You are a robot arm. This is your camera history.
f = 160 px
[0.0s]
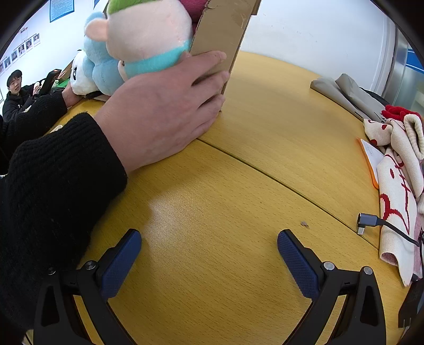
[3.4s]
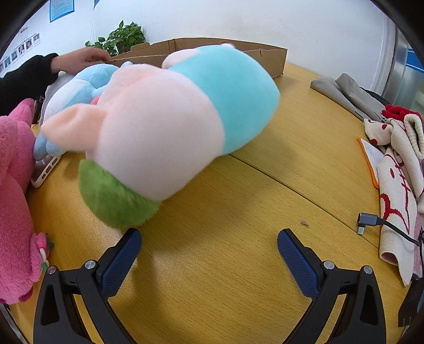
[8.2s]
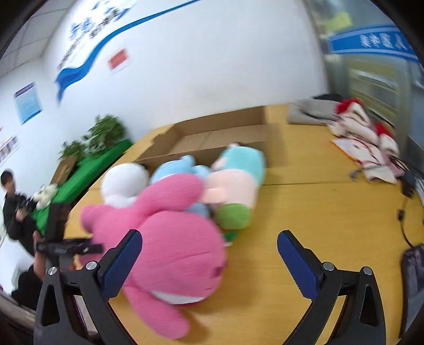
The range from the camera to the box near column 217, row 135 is 708 mm.
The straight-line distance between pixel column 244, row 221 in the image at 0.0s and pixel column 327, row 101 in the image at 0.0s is 425 mm.
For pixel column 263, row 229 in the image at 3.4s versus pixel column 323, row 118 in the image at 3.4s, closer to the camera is pixel column 263, row 229 in the image at 3.4s.
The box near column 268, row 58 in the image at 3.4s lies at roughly 284 mm from the camera.
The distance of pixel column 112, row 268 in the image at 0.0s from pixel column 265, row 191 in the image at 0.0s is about 149 mm.
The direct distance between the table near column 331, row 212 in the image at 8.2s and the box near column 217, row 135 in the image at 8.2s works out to 576 mm.
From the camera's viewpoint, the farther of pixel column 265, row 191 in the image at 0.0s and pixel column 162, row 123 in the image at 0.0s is pixel column 265, row 191 in the image at 0.0s.
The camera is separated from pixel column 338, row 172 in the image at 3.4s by 174 mm.
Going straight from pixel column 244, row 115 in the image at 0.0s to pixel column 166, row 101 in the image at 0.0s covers 155 mm.
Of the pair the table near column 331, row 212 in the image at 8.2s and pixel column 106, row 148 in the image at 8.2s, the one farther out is pixel column 106, row 148 in the image at 8.2s.
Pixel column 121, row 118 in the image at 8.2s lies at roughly 1282 mm from the camera.
